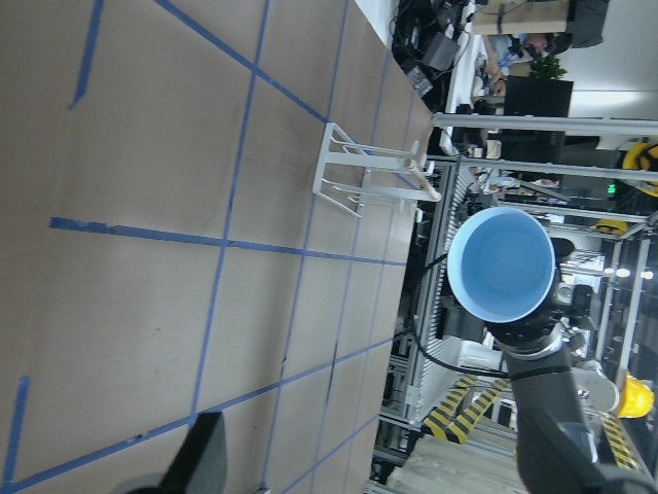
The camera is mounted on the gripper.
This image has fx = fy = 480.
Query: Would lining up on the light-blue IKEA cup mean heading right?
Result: yes
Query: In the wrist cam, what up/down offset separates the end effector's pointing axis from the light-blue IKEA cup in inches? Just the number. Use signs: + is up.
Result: 0.8
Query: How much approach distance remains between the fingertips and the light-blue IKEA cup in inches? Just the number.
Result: 10.8
